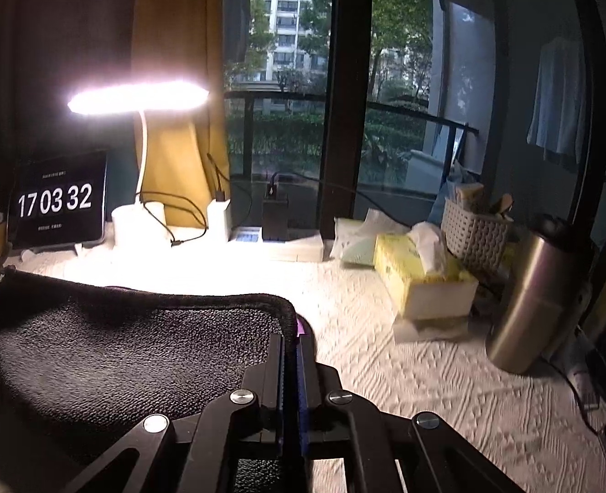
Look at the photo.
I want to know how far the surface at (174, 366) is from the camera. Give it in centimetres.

12.9 centimetres.

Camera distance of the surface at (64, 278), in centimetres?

31.0 centimetres.

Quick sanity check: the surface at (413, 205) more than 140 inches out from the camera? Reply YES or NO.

NO.

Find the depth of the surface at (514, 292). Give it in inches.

8.9 inches.

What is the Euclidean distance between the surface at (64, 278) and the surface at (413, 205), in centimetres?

231.1 centimetres.

